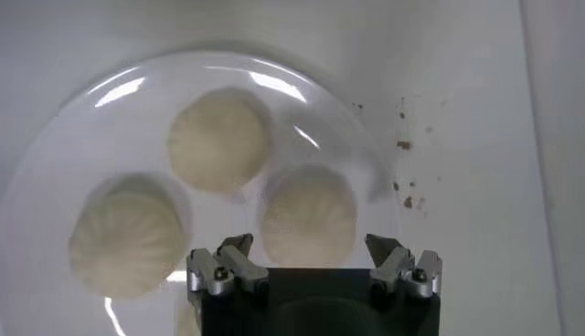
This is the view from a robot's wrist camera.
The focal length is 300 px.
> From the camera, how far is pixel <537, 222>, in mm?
about 299 millimeters
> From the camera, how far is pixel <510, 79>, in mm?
about 304 millimeters
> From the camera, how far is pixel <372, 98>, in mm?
about 284 millimeters
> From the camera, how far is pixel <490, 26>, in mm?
about 304 millimeters
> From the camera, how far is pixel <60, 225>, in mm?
about 232 millimeters
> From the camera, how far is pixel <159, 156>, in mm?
about 250 millimeters
